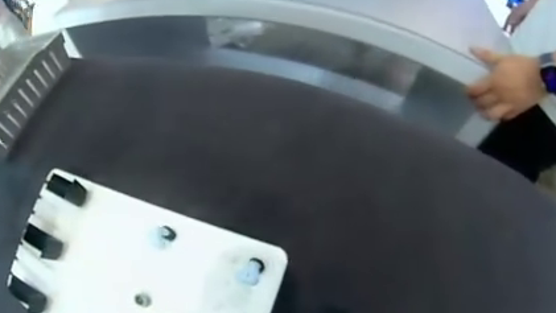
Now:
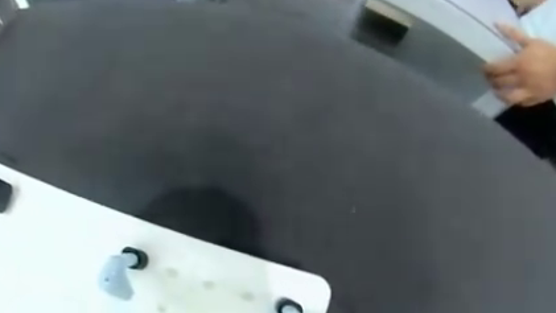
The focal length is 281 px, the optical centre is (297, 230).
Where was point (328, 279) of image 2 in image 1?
[289, 252]
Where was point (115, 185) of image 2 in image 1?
[160, 191]
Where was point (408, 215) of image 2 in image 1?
[354, 213]
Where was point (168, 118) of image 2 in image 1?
[195, 150]
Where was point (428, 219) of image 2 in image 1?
[371, 216]
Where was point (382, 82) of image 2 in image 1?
[344, 119]
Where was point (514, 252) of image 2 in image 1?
[464, 246]
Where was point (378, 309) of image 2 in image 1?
[326, 277]
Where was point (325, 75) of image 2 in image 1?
[300, 119]
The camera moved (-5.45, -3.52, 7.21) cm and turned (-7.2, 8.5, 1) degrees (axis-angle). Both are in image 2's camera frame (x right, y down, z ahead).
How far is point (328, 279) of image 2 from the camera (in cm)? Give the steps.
Match in image 1: (289, 252)
Lens distortion: small
Corrected for the turn = (289, 252) rotated by (7.2, -8.5, -1) degrees = (247, 217)
Parallax in x = 247 - 328 = -81 px
Pixels from centre = 247 - 297 = -50 px
Depth = (focal length · move right - pixels from centre · move ahead) / parallax = (281 · (-5.45) - (-50) · 7.21) / (-81) = (-1531.45 - (-360.5)) / (-81) = -1170.95 / (-81) = 14.5 cm
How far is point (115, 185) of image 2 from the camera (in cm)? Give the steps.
Match in image 1: (160, 191)
Lens distortion: too large to triangulate
Depth by eye ≈ 13.2 cm
